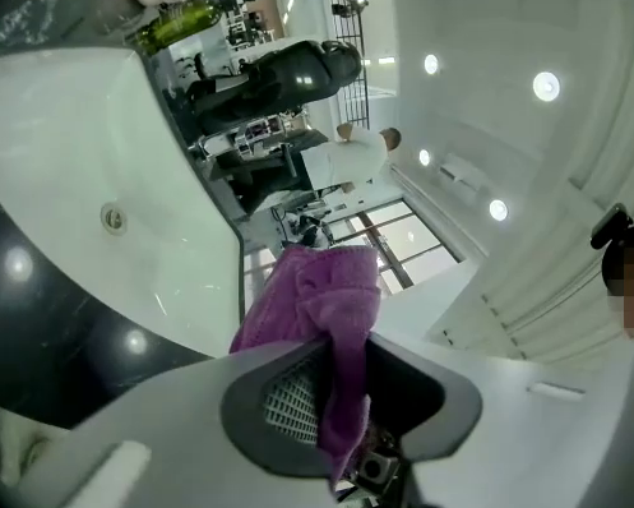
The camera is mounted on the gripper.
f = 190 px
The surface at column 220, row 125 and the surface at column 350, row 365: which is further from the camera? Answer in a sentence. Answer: Between the surface at column 220, row 125 and the surface at column 350, row 365, the object deeper in the scene is the surface at column 220, row 125.
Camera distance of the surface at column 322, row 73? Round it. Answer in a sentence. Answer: The surface at column 322, row 73 has a depth from the camera of 61 centimetres.
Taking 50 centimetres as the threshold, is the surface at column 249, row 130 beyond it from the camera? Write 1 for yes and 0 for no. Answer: 0
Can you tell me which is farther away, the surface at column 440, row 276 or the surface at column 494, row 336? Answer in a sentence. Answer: Comparing the surface at column 494, row 336 and the surface at column 440, row 276, the more distant object is the surface at column 440, row 276.
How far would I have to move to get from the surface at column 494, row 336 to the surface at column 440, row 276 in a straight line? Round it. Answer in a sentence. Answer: distance from the surface at column 494, row 336 to the surface at column 440, row 276 is roughly 230 centimetres
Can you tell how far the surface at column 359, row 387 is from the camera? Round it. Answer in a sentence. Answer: The range from the camera to the surface at column 359, row 387 is 10 centimetres.
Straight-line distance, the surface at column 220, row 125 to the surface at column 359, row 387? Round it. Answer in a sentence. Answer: Between the surface at column 220, row 125 and the surface at column 359, row 387, the distance is 95 centimetres.
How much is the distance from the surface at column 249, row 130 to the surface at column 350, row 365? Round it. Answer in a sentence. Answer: The direct distance between the surface at column 249, row 130 and the surface at column 350, row 365 works out to 44 centimetres.
